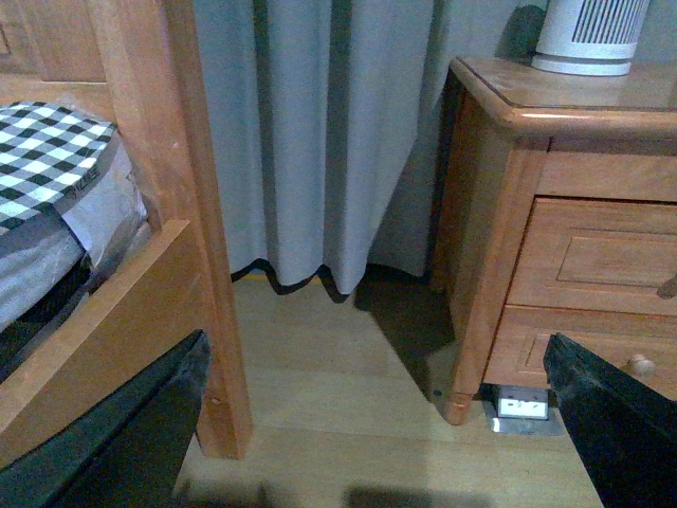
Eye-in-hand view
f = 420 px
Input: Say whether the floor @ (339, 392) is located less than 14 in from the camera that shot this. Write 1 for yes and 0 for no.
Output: 0
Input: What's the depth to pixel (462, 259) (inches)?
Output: 24.3 in
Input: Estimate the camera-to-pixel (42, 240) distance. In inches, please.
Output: 10.8 in
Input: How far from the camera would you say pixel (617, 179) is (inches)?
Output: 16.6 in
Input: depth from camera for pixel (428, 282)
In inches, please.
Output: 39.2 in
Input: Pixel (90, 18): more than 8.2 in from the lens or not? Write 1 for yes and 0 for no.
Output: 1
